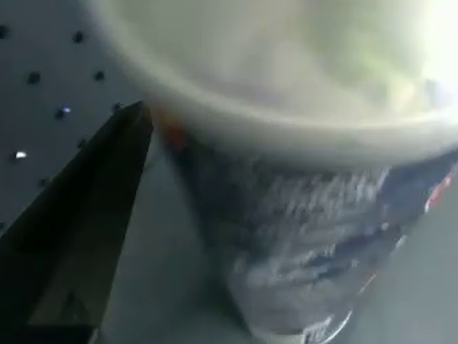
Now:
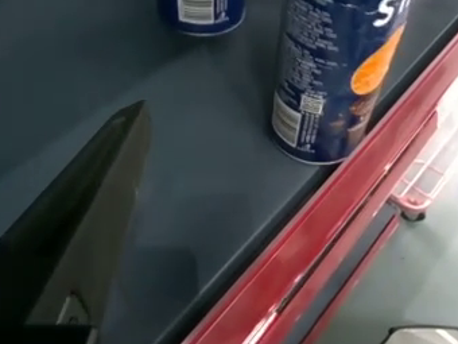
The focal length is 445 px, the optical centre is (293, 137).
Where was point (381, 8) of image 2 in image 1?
out of view
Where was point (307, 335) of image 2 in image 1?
out of view
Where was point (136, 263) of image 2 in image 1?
out of view
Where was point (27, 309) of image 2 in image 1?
on the gripper
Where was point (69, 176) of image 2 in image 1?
on the gripper
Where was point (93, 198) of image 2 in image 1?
on the gripper
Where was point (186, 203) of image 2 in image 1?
out of view
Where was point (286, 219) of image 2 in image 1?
out of view
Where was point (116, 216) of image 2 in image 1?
on the gripper
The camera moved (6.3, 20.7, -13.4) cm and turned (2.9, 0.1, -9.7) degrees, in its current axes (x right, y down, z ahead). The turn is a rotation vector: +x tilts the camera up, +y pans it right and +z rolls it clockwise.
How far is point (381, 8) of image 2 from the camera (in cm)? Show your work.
Same point in image 1: out of view, so can't triangulate
Depth ≈ 19.7 cm
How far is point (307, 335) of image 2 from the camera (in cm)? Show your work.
Same point in image 1: out of view, so can't triangulate
Depth ≈ 104.3 cm
